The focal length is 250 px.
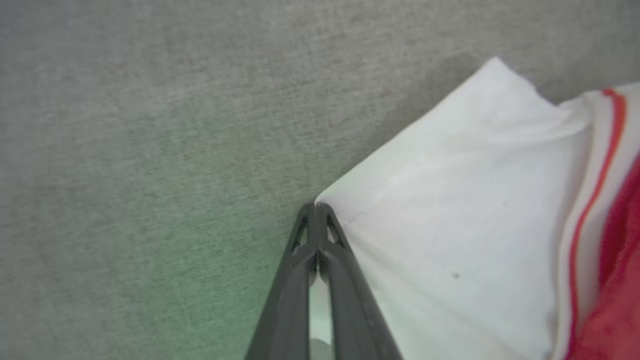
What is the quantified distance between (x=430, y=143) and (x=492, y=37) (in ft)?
0.150

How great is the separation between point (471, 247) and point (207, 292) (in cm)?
11.1

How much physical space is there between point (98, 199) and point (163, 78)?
0.055 m

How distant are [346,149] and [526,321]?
116 millimetres

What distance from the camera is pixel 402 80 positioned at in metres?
0.091

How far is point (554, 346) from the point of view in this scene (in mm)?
110

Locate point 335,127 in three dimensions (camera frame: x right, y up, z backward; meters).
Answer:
(0.006, 0.017, -0.092)

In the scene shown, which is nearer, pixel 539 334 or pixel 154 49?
pixel 154 49

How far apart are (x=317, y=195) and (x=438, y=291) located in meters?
0.066

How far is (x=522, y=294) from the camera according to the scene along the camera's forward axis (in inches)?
4.18

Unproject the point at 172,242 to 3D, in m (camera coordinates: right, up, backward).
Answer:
(-0.058, -0.028, -0.096)

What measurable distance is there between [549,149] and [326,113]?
93 mm

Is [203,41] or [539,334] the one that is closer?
[203,41]

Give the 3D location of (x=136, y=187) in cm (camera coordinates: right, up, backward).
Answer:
(-7.1, -0.6, -9.4)

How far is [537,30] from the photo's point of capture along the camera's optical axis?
9.0 cm

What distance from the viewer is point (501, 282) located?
0.343ft

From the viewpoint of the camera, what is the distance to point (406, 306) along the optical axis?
0.102 meters

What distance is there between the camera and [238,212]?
0.095 m

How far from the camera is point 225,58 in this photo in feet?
0.294

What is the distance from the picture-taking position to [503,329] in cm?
10.7
